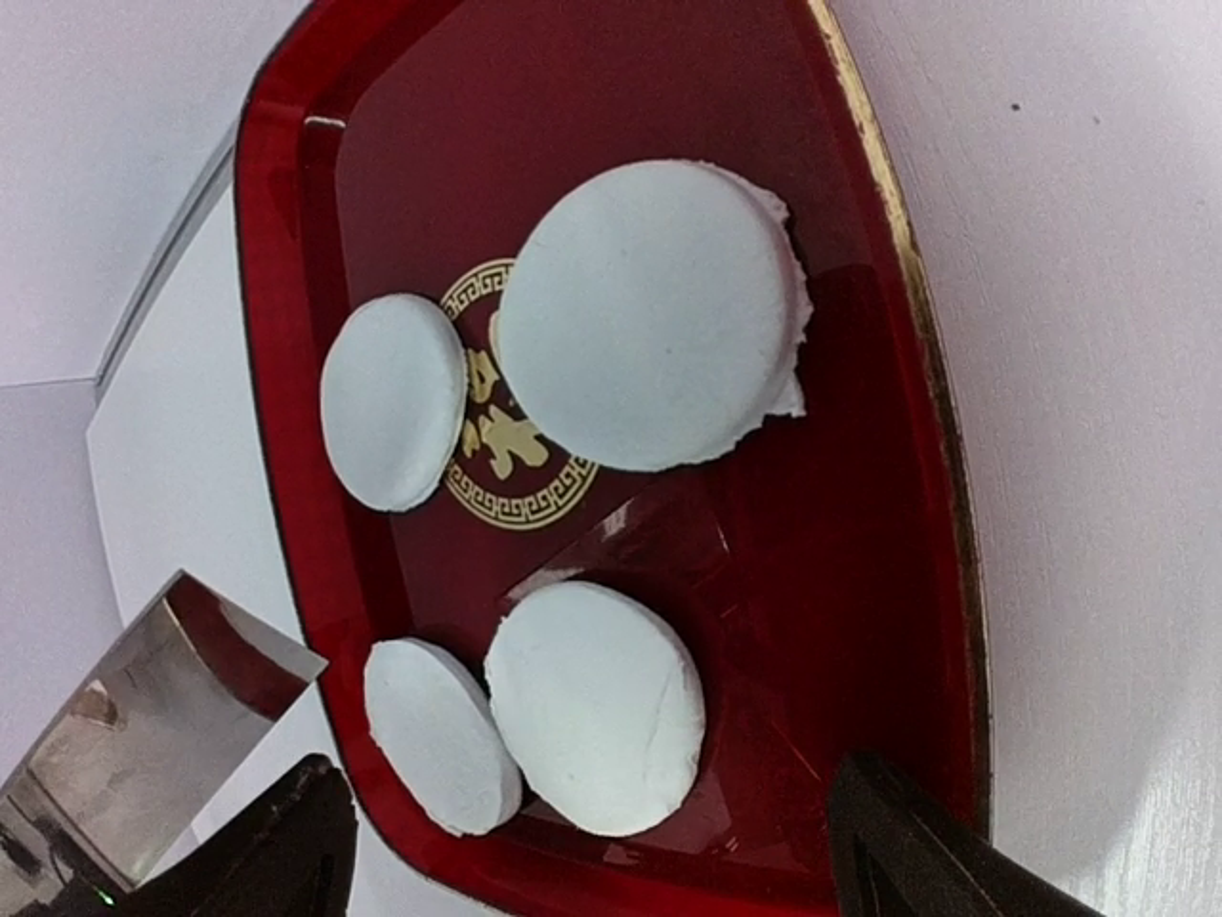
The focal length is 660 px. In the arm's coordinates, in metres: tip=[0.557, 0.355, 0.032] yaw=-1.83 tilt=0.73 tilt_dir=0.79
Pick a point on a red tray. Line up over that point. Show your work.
Red tray: at (417, 128)
Going straight down, the gripper lands at: (677, 737)
Gap right in the image ~ -0.077 m
Gap up in the image ~ 0.126 m
Image right, in the arm's axes = (cos(yaw), sin(yaw)) = (cos(-1.83), sin(-1.83)) = (-0.256, -0.967)
Image up, in the arm's axes = (-sin(yaw), cos(yaw)) = (0.967, -0.256)
Move = gap right * image right + gap up * image up = -0.077 * (-0.256, -0.967) + 0.126 * (0.967, -0.256) = (0.142, 0.042) m
Target = tip + move = (0.557, 0.355) + (0.142, 0.042) = (0.699, 0.397) m
Length of the move = sqrt(0.142**2 + 0.042**2) = 0.148 m
Lined up before the move (within 0.02 m)? 0.148 >= 0.02, so no
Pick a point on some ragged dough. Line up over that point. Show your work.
Ragged dough: at (592, 677)
Going straight down, the gripper lands at: (677, 737)
Gap right in the image ~ -0.019 m
Gap up in the image ~ 0.007 m
Image right, in the arm's axes = (cos(yaw), sin(yaw)) = (cos(-1.83), sin(-1.83)) = (-0.256, -0.967)
Image up, in the arm's axes = (-sin(yaw), cos(yaw)) = (0.967, -0.256)
Move = gap right * image right + gap up * image up = -0.019 * (-0.256, -0.967) + 0.007 * (0.967, -0.256) = (0.012, 0.017) m
Target = tip + move = (0.557, 0.355) + (0.012, 0.017) = (0.569, 0.372) m
Length of the move = sqrt(0.012**2 + 0.017**2) = 0.021 m
Lined up before the move (within 0.02 m)? 0.021 >= 0.02, so no
